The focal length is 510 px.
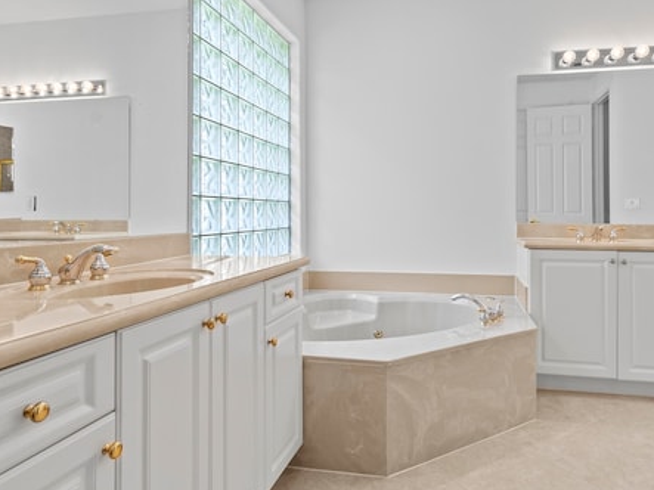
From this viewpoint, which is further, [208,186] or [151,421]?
[208,186]

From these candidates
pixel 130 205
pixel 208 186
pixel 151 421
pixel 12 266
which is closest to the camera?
pixel 151 421

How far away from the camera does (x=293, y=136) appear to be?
11.9ft

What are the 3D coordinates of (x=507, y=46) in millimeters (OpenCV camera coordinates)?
(1222, -1347, 3280)

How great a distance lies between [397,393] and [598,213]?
6.56ft

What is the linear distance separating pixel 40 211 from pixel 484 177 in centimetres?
269

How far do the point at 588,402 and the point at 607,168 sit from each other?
1.45 m

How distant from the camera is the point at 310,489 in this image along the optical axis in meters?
1.96

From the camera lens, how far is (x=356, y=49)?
357 cm

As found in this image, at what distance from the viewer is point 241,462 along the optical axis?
4.94ft

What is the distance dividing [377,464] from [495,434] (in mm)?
660

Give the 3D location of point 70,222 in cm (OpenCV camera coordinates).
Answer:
(-75, -7, 158)

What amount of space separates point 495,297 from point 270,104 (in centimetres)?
194

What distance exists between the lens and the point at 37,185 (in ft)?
4.83

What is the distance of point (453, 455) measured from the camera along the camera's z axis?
2.16 metres

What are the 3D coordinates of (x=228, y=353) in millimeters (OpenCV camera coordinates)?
(-259, 287, 1407)

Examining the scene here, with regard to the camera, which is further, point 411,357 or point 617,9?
point 617,9

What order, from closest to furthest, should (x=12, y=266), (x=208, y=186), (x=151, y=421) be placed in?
(x=151, y=421) → (x=12, y=266) → (x=208, y=186)

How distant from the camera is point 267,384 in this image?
1.69 meters

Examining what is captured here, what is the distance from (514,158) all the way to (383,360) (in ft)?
6.47

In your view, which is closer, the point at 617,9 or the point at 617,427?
the point at 617,427

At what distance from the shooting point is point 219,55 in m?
2.65

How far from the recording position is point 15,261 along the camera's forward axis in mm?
1356
